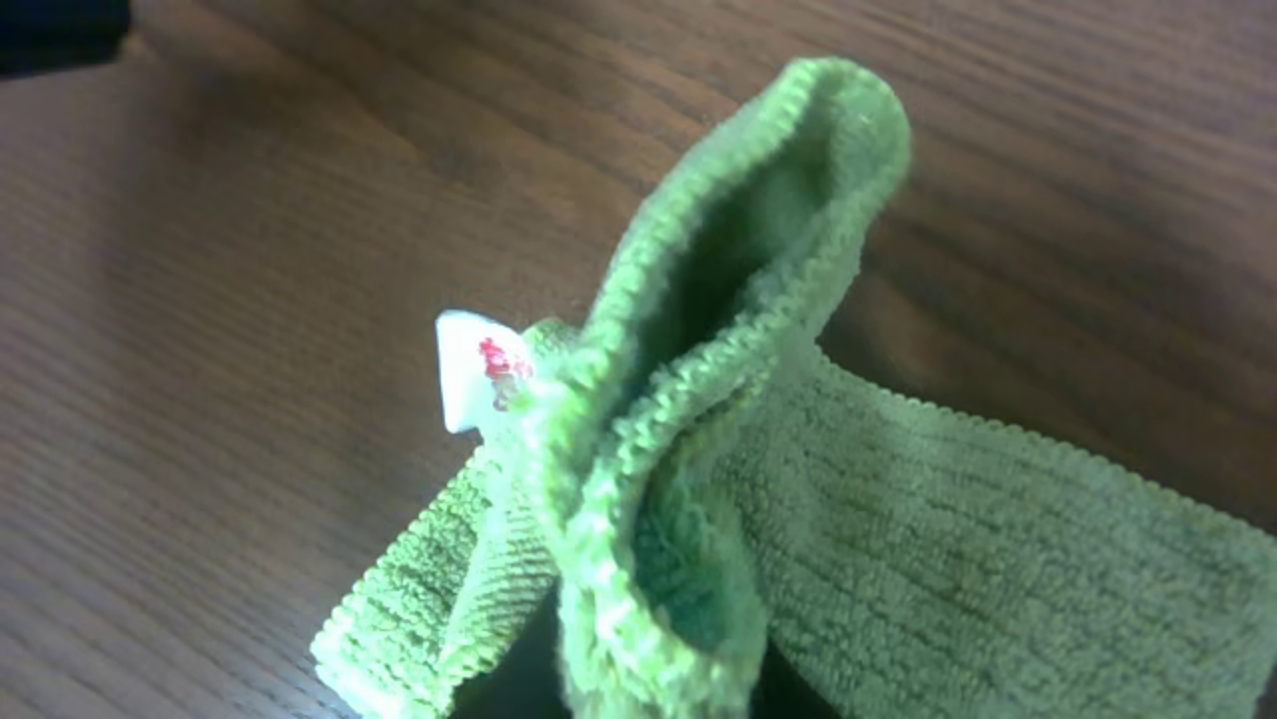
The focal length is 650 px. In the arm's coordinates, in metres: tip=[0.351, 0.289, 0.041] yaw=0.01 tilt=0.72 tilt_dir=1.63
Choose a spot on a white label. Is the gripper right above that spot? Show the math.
White label: at (485, 358)
Going straight down, the gripper lands at: (642, 580)
Gap right in the image ~ -0.036 m
Gap up in the image ~ 0.047 m
Image right, in the arm's axes = (cos(yaw), sin(yaw)) = (cos(0.01), sin(0.01)) = (1.000, 0.010)
Image up, in the arm's axes = (-sin(yaw), cos(yaw)) = (-0.010, 1.000)
Move = gap right * image right + gap up * image up = -0.036 * (1.000, 0.010) + 0.047 * (-0.010, 1.000) = (-0.036, 0.047) m
Target = tip + move = (0.351, 0.289) + (-0.036, 0.047) = (0.315, 0.336) m
Length of the move = sqrt((-0.036)**2 + 0.047**2) = 0.059 m
Lined up (within 0.02 m)? 0.059 >= 0.02, so no
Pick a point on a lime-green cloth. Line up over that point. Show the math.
Lime-green cloth: at (751, 500)
Going straight down, the gripper lands at: (642, 580)
Gap right in the image ~ 0.022 m
Gap up in the image ~ 0.016 m
Image right, in the arm's axes = (cos(yaw), sin(yaw)) = (cos(0.01), sin(0.01)) = (1.000, 0.010)
Image up, in the arm's axes = (-sin(yaw), cos(yaw)) = (-0.010, 1.000)
Move = gap right * image right + gap up * image up = 0.022 * (1.000, 0.010) + 0.016 * (-0.010, 1.000) = (0.022, 0.016) m
Target = tip + move = (0.351, 0.289) + (0.022, 0.016) = (0.373, 0.305) m
Length of the move = sqrt(0.022**2 + 0.016**2) = 0.027 m
Lined up before moving (within 0.02 m)? 0.027 >= 0.02, so no
